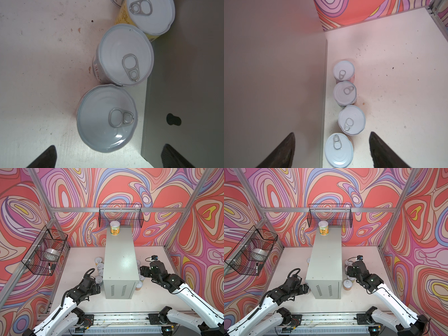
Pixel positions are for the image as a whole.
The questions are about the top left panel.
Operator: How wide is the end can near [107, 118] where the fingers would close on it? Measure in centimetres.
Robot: 7.4 centimetres
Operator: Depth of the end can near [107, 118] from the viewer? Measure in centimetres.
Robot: 13.1 centimetres
